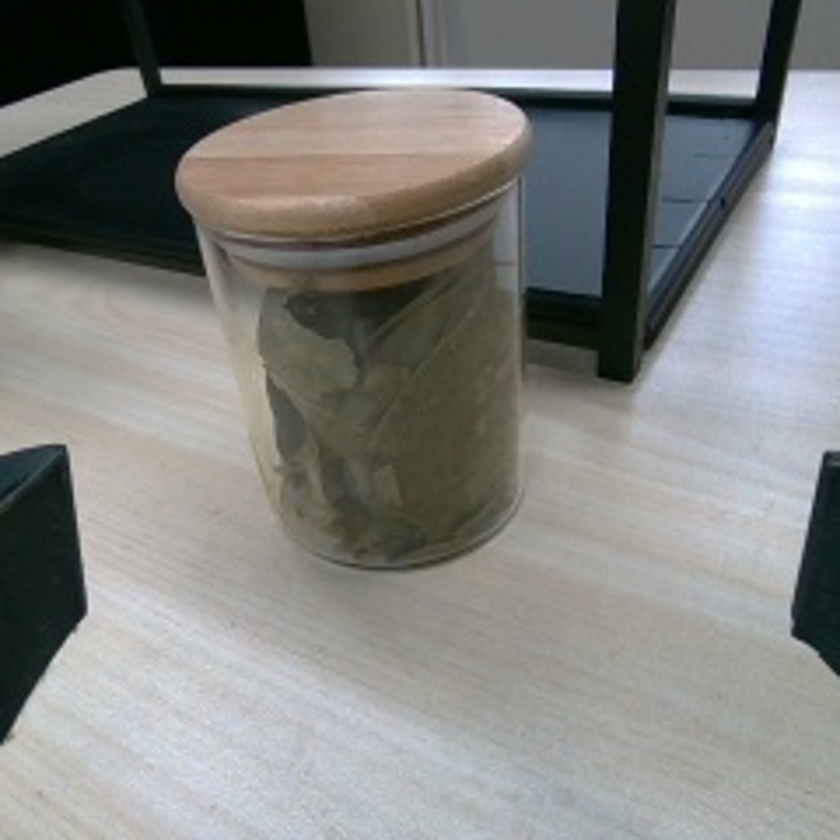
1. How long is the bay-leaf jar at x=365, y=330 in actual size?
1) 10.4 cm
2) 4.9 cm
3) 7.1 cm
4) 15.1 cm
1) 10.4 cm
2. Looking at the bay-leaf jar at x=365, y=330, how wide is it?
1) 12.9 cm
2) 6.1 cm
2) 6.1 cm
